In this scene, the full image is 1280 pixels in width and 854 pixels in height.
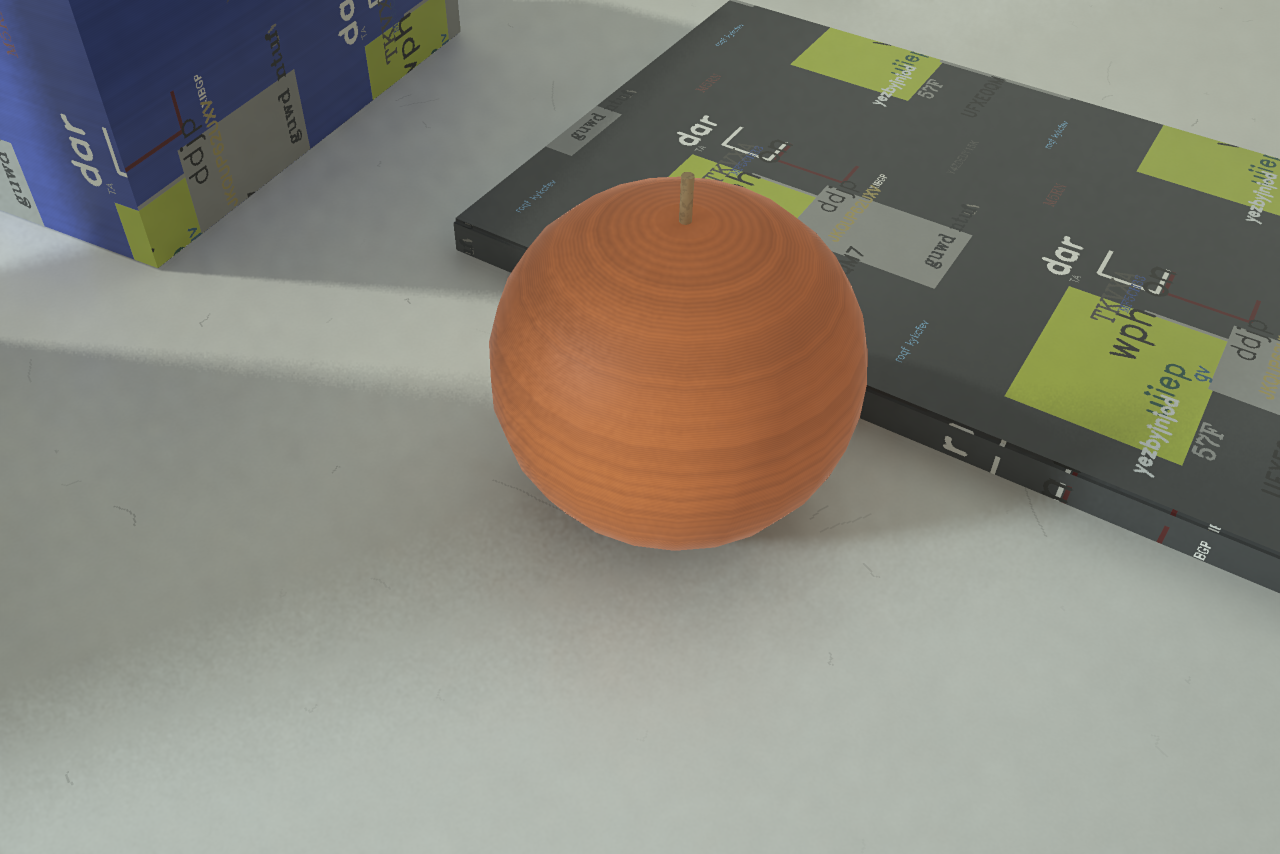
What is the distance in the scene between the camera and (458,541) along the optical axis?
26.7 cm

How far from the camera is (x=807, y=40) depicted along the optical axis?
16.22 inches

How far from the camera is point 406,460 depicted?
284 millimetres

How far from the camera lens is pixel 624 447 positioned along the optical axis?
0.222m

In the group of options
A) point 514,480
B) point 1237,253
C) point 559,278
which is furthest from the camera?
point 1237,253

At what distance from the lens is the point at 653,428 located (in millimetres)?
219

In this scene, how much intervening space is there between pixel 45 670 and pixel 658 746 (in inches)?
4.89

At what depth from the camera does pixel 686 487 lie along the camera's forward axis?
22.4cm

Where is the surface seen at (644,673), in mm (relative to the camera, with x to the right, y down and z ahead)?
(1, 50, 244)

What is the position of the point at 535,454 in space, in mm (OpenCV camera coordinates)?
(-20, 5, 235)

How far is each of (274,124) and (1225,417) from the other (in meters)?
0.272

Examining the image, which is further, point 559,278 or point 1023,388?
point 1023,388

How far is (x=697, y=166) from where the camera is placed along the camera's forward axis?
356 mm

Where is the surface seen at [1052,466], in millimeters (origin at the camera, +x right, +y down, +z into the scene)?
(94, 9, 274)

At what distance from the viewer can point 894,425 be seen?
0.959ft

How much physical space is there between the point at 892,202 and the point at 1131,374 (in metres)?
0.086

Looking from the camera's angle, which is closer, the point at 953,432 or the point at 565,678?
the point at 565,678

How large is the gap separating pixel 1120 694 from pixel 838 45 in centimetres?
25.1

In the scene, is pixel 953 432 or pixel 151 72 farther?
pixel 151 72

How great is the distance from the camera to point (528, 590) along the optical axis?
258 mm

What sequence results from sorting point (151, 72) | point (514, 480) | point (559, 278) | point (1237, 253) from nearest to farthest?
1. point (559, 278)
2. point (514, 480)
3. point (151, 72)
4. point (1237, 253)

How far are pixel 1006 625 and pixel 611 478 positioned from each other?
0.306 feet

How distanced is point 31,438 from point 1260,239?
32.7 cm
